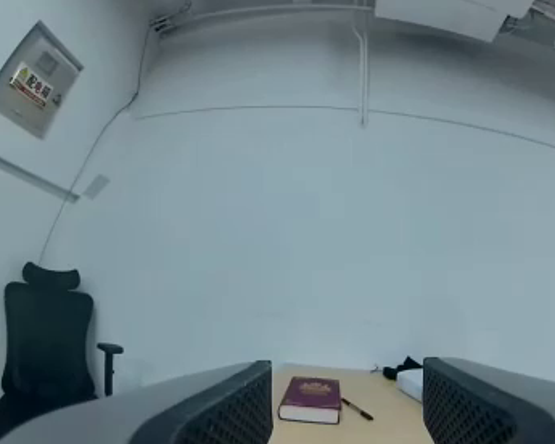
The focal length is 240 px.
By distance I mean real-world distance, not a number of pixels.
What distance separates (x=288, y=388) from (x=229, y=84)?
5.607 feet

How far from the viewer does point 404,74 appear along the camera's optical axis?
1.291 m

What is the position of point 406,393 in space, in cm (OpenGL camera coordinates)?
(39.8, -58.0, -61.7)

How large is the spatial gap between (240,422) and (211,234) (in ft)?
4.084

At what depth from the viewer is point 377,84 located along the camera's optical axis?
1.308 m

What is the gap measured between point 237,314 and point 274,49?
1.713 m

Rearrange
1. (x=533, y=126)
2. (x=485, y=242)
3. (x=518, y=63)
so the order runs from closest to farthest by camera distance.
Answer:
(x=485, y=242), (x=533, y=126), (x=518, y=63)

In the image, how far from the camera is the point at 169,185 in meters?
1.429

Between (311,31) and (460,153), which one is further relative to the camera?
(311,31)

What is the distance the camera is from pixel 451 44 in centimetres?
130.3

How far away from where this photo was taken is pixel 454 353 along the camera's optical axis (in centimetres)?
80.5

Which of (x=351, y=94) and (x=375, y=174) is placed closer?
(x=375, y=174)

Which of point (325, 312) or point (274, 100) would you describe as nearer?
point (325, 312)

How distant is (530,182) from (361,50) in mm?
1327

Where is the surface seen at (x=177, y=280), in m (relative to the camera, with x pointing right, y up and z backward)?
(-0.518, -0.289, -1.248)

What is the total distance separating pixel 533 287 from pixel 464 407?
142.3 cm

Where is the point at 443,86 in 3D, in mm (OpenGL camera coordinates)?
(983, 907, -1208)

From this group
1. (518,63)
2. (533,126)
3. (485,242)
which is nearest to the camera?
(485,242)

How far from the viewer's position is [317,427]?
0.464m

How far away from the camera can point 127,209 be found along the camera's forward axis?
57.81 inches

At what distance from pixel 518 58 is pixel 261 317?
8.659 feet

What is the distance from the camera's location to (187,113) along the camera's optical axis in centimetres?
157.3

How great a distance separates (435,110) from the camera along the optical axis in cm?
117.1
